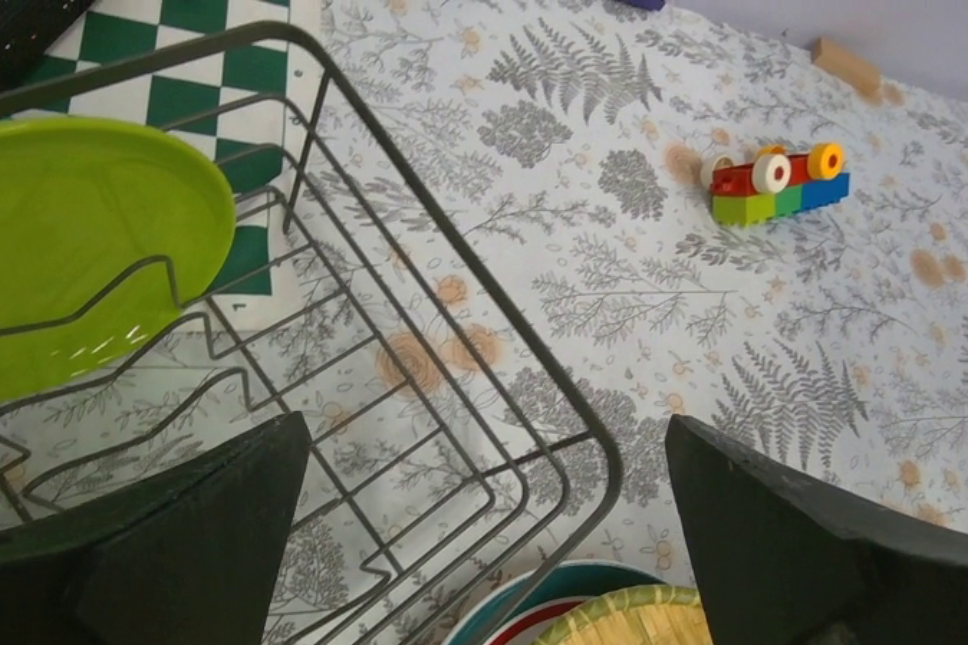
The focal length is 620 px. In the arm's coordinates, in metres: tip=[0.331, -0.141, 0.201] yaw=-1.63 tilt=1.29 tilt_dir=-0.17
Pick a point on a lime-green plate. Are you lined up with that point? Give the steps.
Lime-green plate: pixel (29, 204)
Spot straight below the gripper: (359, 518)
Offset right in the image ≈ -0.131 m
Offset up in the image ≈ 0.079 m
Image right, in the arm's axes = (cos(yaw), sin(yaw)) = (cos(-1.63), sin(-1.63)) = (-0.059, -0.998)
Image up, in the arm's axes = (-sin(yaw), cos(yaw)) = (0.998, -0.059)
Move = offset right · image right + offset up · image up = -0.131 · (-0.059, -0.998) + 0.079 · (0.998, -0.059) = (0.087, 0.126) m
New position = tip + move = (0.331, -0.141) + (0.087, 0.126) = (0.418, -0.015) m
Length of the move = √(0.087² + 0.126²) = 0.153 m
Lined up (within 0.02 m)? 0.153 ≥ 0.02, so no
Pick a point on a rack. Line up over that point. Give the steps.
Rack: pixel (364, 295)
Spot straight below the gripper: (359, 518)
Offset right in the image ≈ -0.006 m
Offset up in the image ≈ 0.127 m
Image right, in the arm's axes = (cos(yaw), sin(yaw)) = (cos(-1.63), sin(-1.63)) = (-0.059, -0.998)
Image up, in the arm's axes = (-sin(yaw), cos(yaw)) = (0.998, -0.059)
Move = offset right · image right + offset up · image up = -0.006 · (-0.059, -0.998) + 0.127 · (0.998, -0.059) = (0.127, -0.002) m
New position = tip + move = (0.331, -0.141) + (0.127, -0.002) = (0.458, -0.143) m
Length of the move = √(0.127² + (-0.002)²) = 0.127 m
Lined up to begin with (within 0.02 m)? 0.127 ≥ 0.02, so no
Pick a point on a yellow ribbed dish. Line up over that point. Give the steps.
Yellow ribbed dish: pixel (629, 642)
Spot straight below the gripper: (359, 518)
Offset right in the image ≈ 0.137 m
Offset up in the image ≈ -0.057 m
Image right, in the arm's axes = (cos(yaw), sin(yaw)) = (cos(-1.63), sin(-1.63)) = (-0.059, -0.998)
Image up, in the arm's axes = (-sin(yaw), cos(yaw)) = (0.998, -0.059)
Move = offset right · image right + offset up · image up = 0.137 · (-0.059, -0.998) + (-0.057) · (0.998, -0.059) = (-0.065, -0.133) m
New position = tip + move = (0.331, -0.141) + (-0.065, -0.133) = (0.266, -0.274) m
Length of the move = √((-0.065)² + (-0.133)²) = 0.148 m
Lined up to begin with (within 0.02 m)? 0.148 ≥ 0.02, so no
